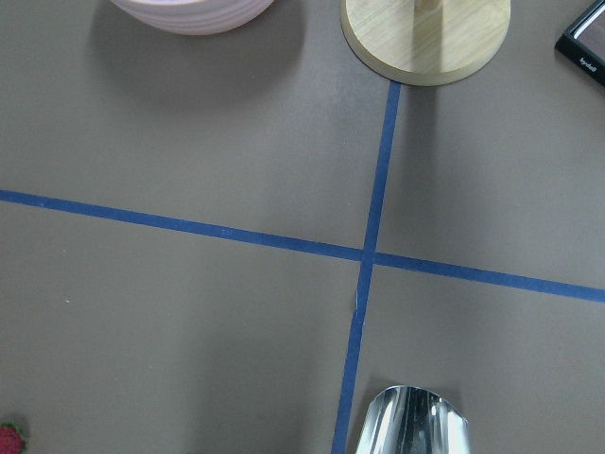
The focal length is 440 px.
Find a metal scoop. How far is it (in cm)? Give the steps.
Position in the image: (410, 420)
Opposite edges: (365, 419), (466, 419)
Size in the image = 466 - 365 = 101 px
Real size ≈ 7.7 cm
Depth = focal length · real size / size in the image = 440 · 7.7 / 101 = 33.5 cm
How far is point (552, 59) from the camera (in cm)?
39.3
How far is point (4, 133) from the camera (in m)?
0.40
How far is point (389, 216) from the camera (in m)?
0.37
